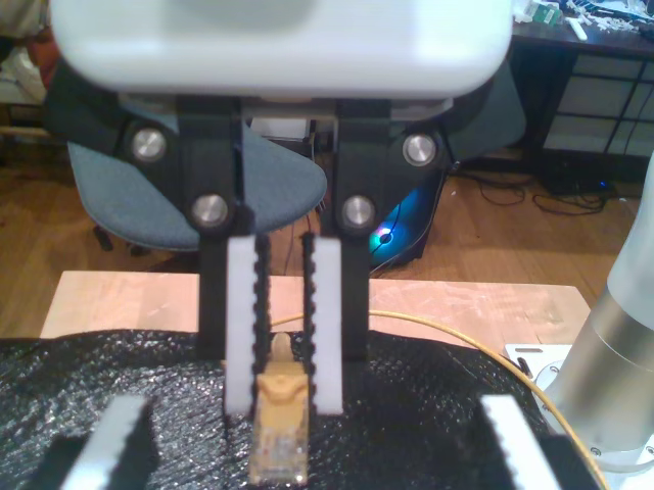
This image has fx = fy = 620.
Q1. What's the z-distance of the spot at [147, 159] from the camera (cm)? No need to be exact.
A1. 14

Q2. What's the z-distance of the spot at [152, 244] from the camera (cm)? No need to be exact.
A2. 121

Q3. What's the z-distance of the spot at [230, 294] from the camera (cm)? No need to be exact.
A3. 15

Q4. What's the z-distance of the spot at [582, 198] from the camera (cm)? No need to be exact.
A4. 255

